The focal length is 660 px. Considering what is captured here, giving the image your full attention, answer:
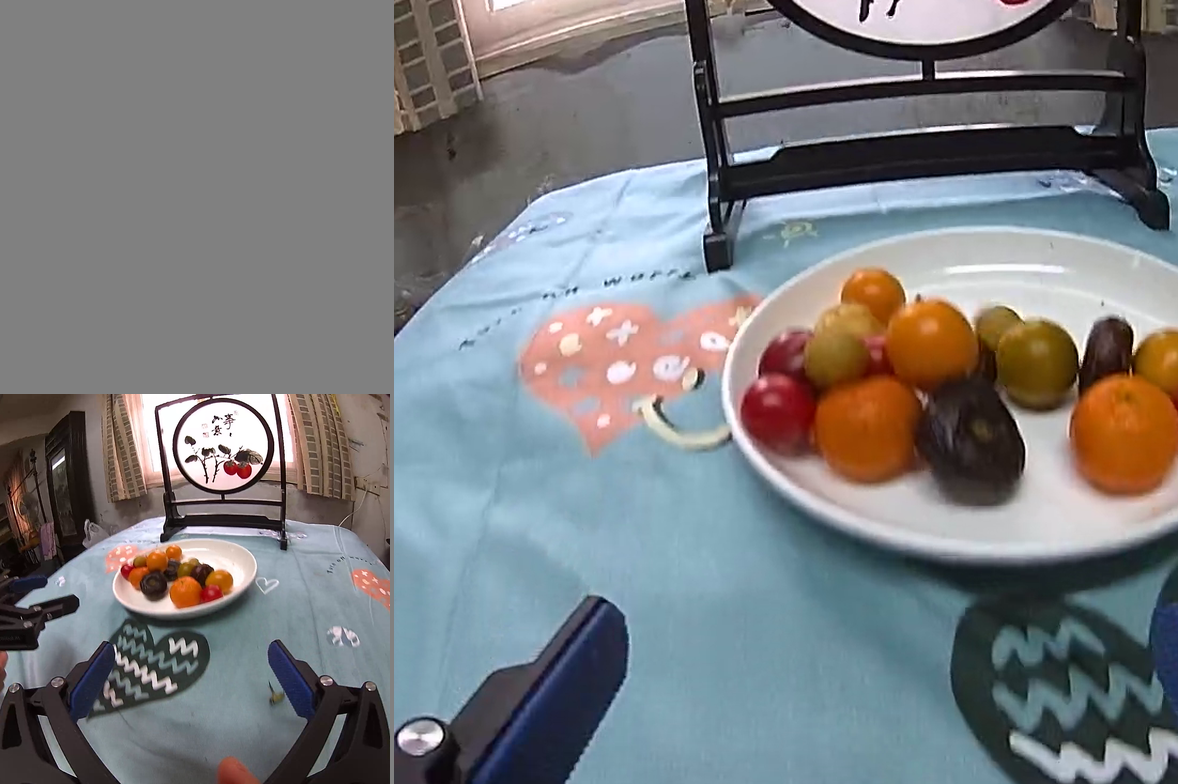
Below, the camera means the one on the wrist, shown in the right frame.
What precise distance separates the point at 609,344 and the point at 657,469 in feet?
0.379

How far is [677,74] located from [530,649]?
1035mm

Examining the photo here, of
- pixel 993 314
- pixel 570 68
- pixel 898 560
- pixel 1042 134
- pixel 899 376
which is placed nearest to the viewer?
pixel 898 560

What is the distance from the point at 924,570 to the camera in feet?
0.753

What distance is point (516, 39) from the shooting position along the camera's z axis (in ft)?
3.324

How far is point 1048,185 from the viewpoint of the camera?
533 mm

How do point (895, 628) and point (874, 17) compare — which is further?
point (874, 17)

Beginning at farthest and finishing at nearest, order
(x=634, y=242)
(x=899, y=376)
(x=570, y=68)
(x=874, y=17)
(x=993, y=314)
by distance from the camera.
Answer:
(x=570, y=68), (x=634, y=242), (x=874, y=17), (x=993, y=314), (x=899, y=376)

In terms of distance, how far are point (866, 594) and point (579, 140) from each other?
43.24 inches

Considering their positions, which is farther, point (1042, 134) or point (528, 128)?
point (528, 128)

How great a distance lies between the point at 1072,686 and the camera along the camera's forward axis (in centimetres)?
18.2

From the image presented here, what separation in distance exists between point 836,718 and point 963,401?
12.6cm

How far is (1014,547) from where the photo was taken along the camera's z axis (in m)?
0.193

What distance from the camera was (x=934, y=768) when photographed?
17.2 cm

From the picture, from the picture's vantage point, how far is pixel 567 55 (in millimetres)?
1013

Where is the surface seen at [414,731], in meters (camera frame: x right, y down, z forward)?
(-0.053, 0.045, 0.071)

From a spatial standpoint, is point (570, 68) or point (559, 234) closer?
point (559, 234)

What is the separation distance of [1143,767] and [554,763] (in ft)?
0.560

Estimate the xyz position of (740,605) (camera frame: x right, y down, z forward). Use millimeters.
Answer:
(-18, 78, 234)

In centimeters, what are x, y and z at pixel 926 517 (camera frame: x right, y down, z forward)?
(5.4, 4.8, 24.7)

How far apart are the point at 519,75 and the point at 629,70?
21.3 centimetres

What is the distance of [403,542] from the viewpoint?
27.9 centimetres

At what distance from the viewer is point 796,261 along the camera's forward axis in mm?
442
